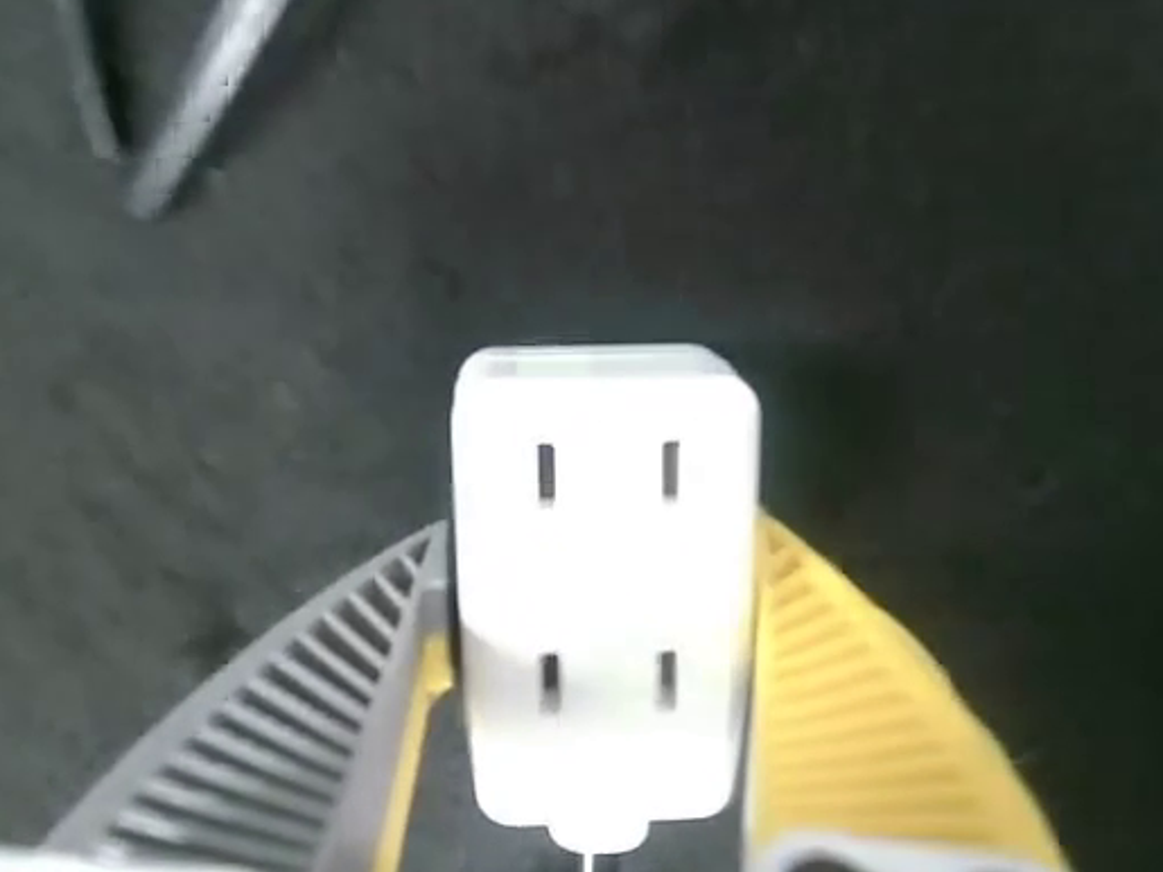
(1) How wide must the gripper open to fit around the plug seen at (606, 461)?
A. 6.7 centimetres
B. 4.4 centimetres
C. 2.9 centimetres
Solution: C
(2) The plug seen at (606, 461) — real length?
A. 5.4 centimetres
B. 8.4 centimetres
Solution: A
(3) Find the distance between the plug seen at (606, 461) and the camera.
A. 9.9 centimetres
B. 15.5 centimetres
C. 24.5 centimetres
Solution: A
